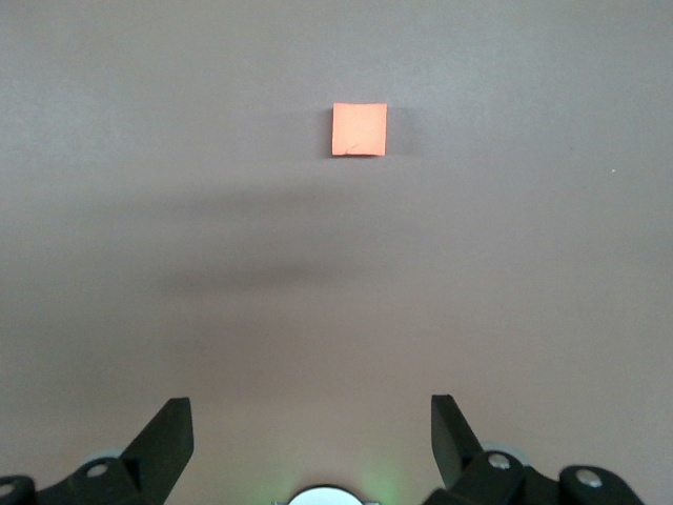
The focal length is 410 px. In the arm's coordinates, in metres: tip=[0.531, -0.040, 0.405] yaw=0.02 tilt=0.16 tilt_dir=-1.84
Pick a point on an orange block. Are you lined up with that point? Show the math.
Orange block: at (359, 126)
Going straight down, the gripper lands at: (341, 216)
Gap right in the picture ≈ 0.023 m
Gap up in the picture ≈ 0.119 m
Picture right, in the arm's axes = (cos(yaw), sin(yaw)) = (cos(0.02), sin(0.02)) = (1.000, 0.020)
Picture up, in the arm's axes = (-sin(yaw), cos(yaw)) = (-0.020, 1.000)
Move = gap right × picture right + gap up × picture up = 0.023 × (1.000, 0.020) + 0.119 × (-0.020, 1.000) = (0.021, 0.119) m
Goal = tip + move = (0.531, -0.040) + (0.021, 0.119) = (0.552, 0.079) m
Length of the move = √(0.021² + 0.119²) = 0.121 m
Lined up (within 0.02 m)? 0.121 ≥ 0.02, so no
